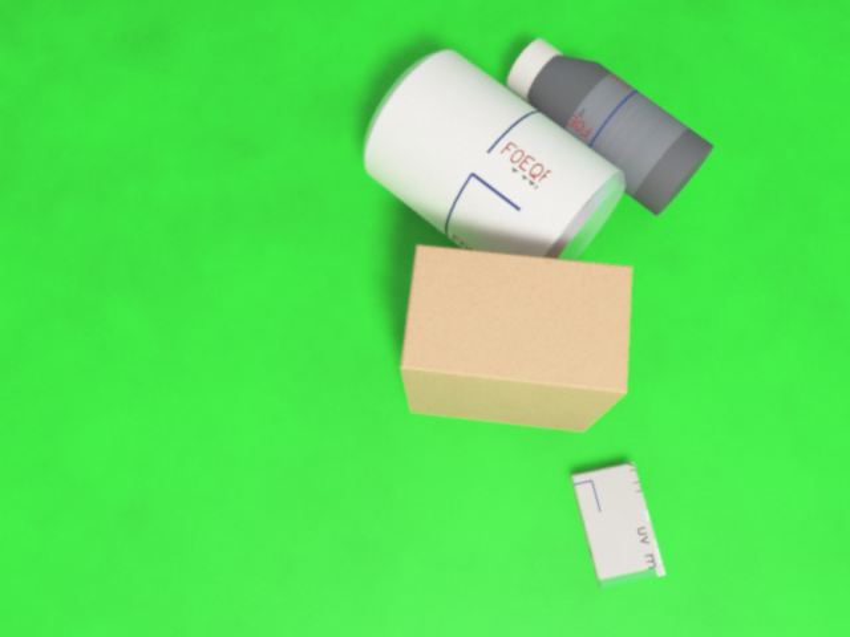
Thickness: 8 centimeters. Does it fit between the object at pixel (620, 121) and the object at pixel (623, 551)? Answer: Yep.
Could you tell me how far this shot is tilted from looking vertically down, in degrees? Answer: Approx. 17°.
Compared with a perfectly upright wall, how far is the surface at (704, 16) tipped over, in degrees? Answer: Approx. 90°.
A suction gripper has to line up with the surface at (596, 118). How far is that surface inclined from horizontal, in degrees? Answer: Approx. 33°.
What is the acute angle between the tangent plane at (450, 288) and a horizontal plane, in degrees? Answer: Approx. 0°.
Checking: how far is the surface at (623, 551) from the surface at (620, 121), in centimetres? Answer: Approx. 20 centimeters.
